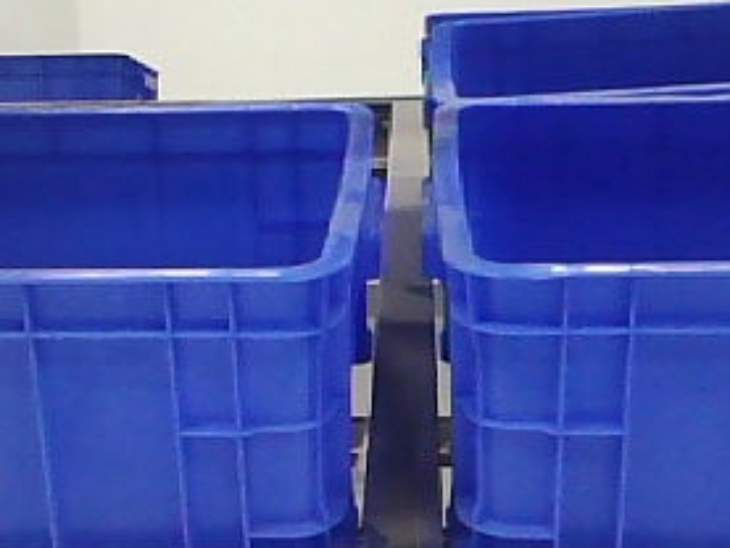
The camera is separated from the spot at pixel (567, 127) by 83.0cm.
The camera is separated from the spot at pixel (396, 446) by 69.8cm.
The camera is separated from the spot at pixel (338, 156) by 84.5cm.
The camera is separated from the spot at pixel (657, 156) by 83.5cm.
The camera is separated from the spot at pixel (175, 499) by 60.4cm.
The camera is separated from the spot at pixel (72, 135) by 85.1cm.
